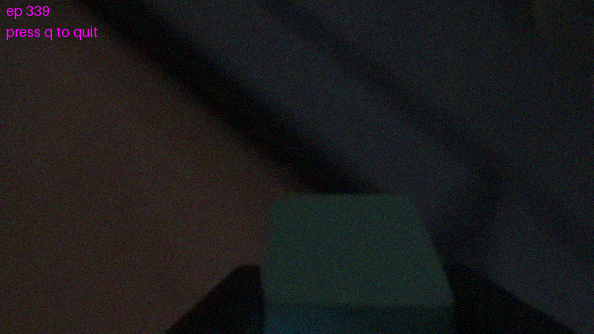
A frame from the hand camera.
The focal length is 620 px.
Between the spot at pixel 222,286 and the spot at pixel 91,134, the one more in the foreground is the spot at pixel 222,286.
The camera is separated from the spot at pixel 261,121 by 35.5 cm.
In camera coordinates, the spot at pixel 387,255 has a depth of 10.6 cm.
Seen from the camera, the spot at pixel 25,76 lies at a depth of 31.6 cm.
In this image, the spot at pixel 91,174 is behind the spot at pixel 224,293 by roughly 20.2 cm.
